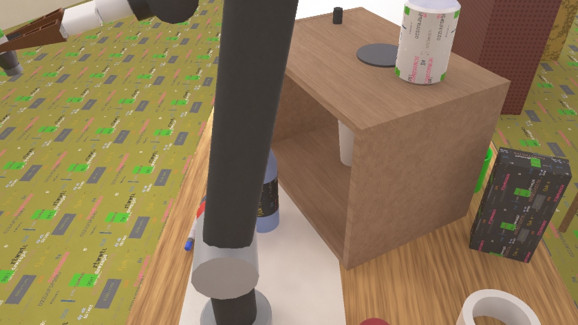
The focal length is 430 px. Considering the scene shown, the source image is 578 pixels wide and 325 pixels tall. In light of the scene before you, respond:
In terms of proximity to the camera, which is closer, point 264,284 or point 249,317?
point 249,317

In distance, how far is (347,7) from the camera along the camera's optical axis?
4.701 feet

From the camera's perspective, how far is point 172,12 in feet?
2.661

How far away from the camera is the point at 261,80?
362 millimetres

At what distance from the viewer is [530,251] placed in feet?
2.293

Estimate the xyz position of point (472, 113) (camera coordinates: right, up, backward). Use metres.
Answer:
(0.269, 0.071, -0.633)

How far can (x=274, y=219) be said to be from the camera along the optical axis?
2.532ft

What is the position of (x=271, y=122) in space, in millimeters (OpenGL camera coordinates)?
(-16, 37, -402)

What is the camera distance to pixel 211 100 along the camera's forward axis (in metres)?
2.593

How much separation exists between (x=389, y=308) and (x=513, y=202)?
0.249 metres

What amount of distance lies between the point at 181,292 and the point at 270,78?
448 millimetres

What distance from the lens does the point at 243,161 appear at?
1.348 ft

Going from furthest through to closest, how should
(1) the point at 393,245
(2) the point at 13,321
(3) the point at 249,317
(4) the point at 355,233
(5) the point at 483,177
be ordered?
(2) the point at 13,321 > (5) the point at 483,177 > (1) the point at 393,245 > (4) the point at 355,233 > (3) the point at 249,317

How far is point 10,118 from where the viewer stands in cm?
246.7

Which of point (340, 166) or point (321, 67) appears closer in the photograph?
point (321, 67)

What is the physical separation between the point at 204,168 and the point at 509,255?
0.608 m

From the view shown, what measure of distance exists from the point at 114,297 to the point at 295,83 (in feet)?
3.527
